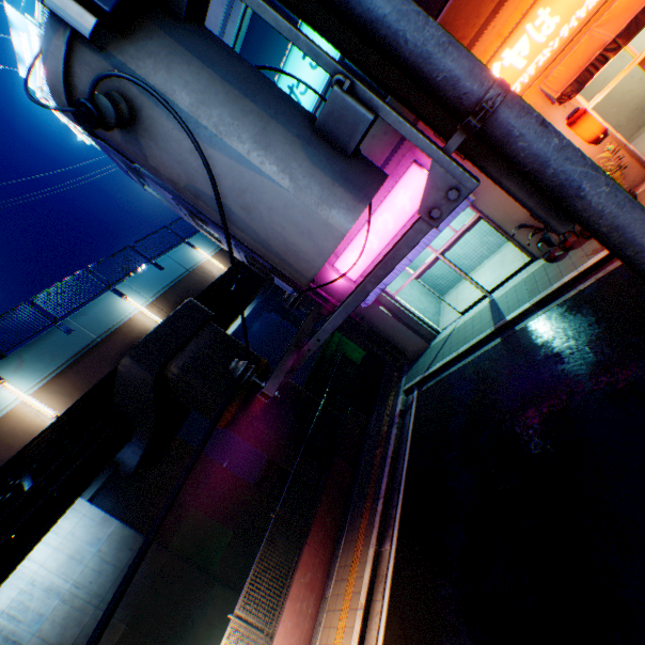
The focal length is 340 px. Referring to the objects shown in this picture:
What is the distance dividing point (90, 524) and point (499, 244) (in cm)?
2253

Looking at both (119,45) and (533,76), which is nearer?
(119,45)

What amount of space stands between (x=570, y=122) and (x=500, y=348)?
5.92 meters

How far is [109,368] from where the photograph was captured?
1229 centimetres

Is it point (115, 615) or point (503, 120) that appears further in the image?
point (115, 615)

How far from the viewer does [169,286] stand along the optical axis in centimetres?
1580

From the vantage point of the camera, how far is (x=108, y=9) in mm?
1349

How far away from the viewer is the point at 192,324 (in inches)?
562

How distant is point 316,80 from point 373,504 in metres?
12.5

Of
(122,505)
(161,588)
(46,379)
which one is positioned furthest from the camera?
(122,505)

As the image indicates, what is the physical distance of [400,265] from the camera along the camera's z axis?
459 inches

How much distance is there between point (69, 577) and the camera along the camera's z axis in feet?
48.5

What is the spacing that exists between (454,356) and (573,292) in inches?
154

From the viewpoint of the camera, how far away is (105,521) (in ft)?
54.1

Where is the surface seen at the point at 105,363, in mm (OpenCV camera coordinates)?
(-7921, 1499, 12316)

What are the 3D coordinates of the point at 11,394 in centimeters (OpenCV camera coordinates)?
(-954, 221, 1030)

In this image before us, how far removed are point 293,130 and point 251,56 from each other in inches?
462

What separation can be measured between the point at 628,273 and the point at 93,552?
74.1 feet

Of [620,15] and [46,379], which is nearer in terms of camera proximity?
[620,15]

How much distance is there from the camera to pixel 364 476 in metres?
11.7

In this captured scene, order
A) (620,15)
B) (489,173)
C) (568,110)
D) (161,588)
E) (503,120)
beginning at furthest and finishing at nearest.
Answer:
1. (161,588)
2. (568,110)
3. (620,15)
4. (489,173)
5. (503,120)

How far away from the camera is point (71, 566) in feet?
49.2

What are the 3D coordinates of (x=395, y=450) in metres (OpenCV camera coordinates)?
(2.44, 4.26, 11.40)
